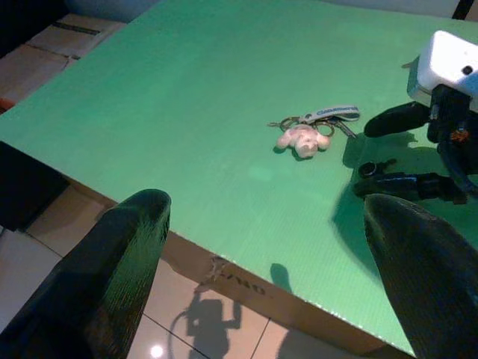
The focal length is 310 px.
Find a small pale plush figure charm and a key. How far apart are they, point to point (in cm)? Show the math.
Small pale plush figure charm: pixel (302, 137), depth ≈ 30.7 cm
Key: pixel (336, 121), depth ≈ 34.0 cm
Difference across the image ≈ 5.0 cm
Depth difference = 34.0 − 30.7 = 3.3 cm
Total distance = √(difference across the image² + depth difference²) = √(5.0² + 3.3²) = 6.0 cm
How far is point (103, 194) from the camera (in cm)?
30.7
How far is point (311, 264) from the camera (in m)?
0.250
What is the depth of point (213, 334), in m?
0.750
